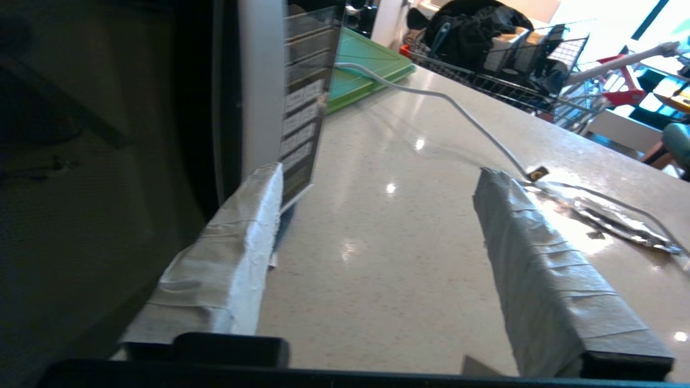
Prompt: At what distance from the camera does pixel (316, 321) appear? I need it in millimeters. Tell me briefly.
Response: Somewhere near 300mm.

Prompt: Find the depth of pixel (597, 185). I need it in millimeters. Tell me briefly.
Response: About 599mm.

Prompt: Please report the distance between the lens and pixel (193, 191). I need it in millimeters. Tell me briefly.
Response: 213mm.

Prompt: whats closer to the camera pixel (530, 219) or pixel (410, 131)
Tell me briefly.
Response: Pixel (530, 219), I think.

